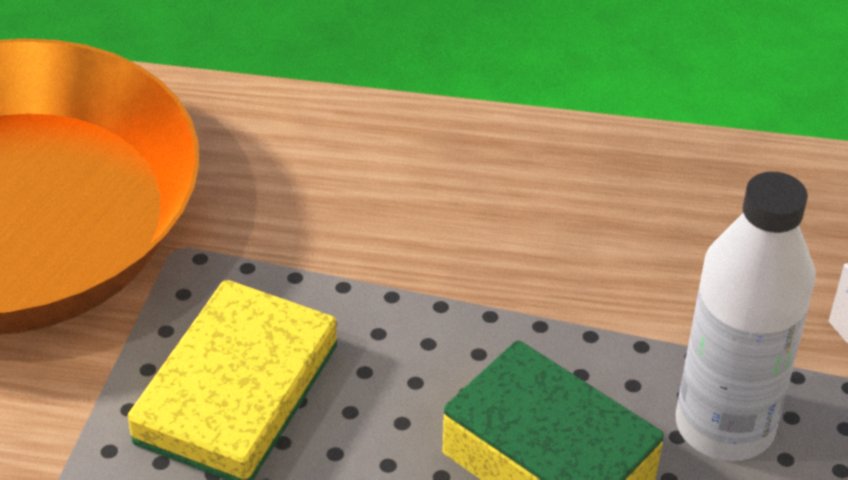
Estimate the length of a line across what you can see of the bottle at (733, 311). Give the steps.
Physical span ~ 5.5 cm
Opposite edges: (696, 302), (802, 328)
Span in pixels = sqrt((802 - 696)**2 + (328 - 302)**2) = 109 px
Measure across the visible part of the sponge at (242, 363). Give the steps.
Physical span ~ 11.4 cm
Opposite edges: (181, 462), (283, 299)
Span in pixels = sqrt((283 - 181)**2 + (462 - 299)**2) = 192 px
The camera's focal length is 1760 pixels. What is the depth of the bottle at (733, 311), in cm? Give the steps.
Depth = focal length * physical span / span in pixels = 1760 * 5.5 / 109 = 88.8 cm
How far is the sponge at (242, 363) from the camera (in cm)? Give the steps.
Depth = focal length * physical span / span in pixels = 1760 * 11.4 / 192 = 104.5 cm
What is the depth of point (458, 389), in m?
1.004
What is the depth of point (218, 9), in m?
2.442
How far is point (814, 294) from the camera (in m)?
1.060
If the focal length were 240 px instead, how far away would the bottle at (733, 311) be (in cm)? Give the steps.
Depth = focal length * physical span / span in pixels = 240 * 5.5 / 109 = 12.1 cm
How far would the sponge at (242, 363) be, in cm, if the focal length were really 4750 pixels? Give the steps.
Depth = focal length * physical span / span in pixels = 4750 * 11.4 / 192 = 282.0 cm
